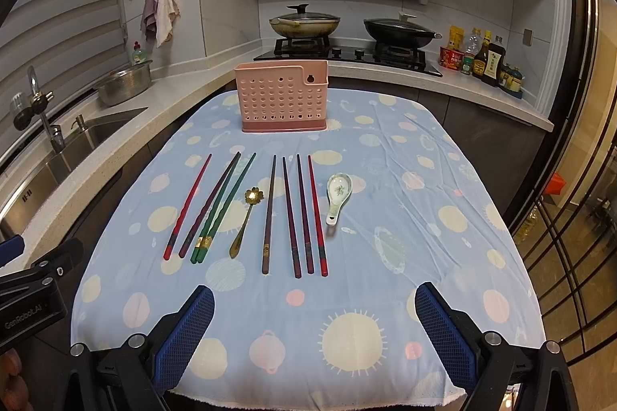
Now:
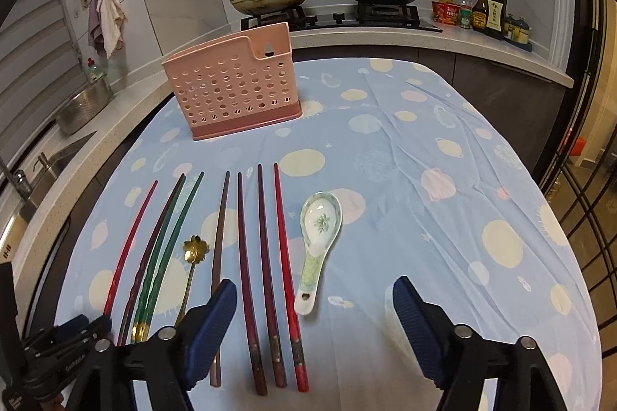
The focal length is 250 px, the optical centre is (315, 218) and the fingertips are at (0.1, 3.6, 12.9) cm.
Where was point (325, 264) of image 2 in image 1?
[341, 210]
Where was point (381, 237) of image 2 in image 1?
[374, 202]
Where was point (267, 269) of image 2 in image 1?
[304, 210]
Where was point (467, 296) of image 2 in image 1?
[425, 240]
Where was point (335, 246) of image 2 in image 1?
[347, 203]
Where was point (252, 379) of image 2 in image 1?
[292, 267]
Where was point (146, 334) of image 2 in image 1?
[209, 244]
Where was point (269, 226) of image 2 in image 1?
[305, 188]
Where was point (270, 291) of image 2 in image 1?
[306, 220]
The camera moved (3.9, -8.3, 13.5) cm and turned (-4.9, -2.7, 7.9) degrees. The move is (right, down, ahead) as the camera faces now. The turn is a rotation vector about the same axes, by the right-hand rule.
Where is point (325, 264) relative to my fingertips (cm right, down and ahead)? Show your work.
Match in image 1: (341, 210)
Lens distortion: small
Corrected for the turn = (341, 210) rotated by (4.9, 2.7, -7.9) degrees = (350, 184)
Disparity in y = 184 - 264 = -80 px
Pixels from centre = 184 - 218 = -34 px
Depth = (focal length * move down - pixels from centre * move ahead) / disparity = (250 * (-8.3) - (-34) * 13.5) / (-80) = (-2075 - (-459)) / (-80) = -1616 / (-80) = 20.2 cm
Right of the camera = (x - centre x) * depth / focal length = (325 - 315) * 20.2 / 250 = 0.8 cm
Down from the camera = (y - centre y) * depth / focal length = (264 - 218) * 20.2 / 250 = 3.7 cm
From the fingertips = (right, down, depth) - fingertips = (0.8, 3.7, 20.2) - (0.1, 3.6, 12.9) = (0.7, 0.1, 7.3) cm
Is that point where the fingertips would close? no
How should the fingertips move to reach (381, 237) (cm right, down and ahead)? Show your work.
Match in image 1: (374, 202)
Lens distortion: small
Corrected for the turn = (374, 202) rotated by (4.9, 2.7, -7.9) degrees = (383, 171)
Disparity in y = 171 - 237 = -66 px
Pixels from centre = 171 - 218 = -47 px
Depth = (focal length * move down - pixels from centre * move ahead) / disparity = (250 * (-8.3) - (-47) * 13.5) / (-66) = (-2075 - (-634.5)) / (-66) = -1440.5 / (-66) = 21.8 cm
Right of the camera = (x - centre x) * depth / focal length = (381 - 315) * 21.8 / 250 = 5.8 cm
Down from the camera = (y - centre y) * depth / focal length = (237 - 218) * 21.8 / 250 = 1.7 cm
From the fingertips = (right, down, depth) - fingertips = (5.8, 1.7, 21.8) - (0.1, 3.6, 12.9) = (5.7, -1.9, 8.9) cm
Is that point where the fingertips would close? no
